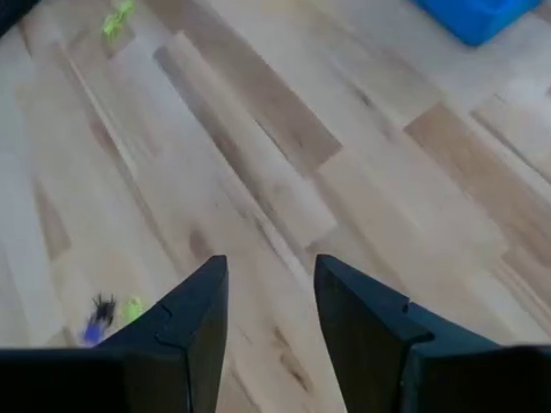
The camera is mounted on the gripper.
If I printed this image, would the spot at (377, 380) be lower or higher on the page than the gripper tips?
Lower

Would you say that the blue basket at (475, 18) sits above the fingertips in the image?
Yes

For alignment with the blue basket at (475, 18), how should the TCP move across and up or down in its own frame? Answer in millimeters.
159 millimeters to the right, then 89 millimeters up

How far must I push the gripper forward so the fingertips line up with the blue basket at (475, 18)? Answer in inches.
Approximately 7.9 inches

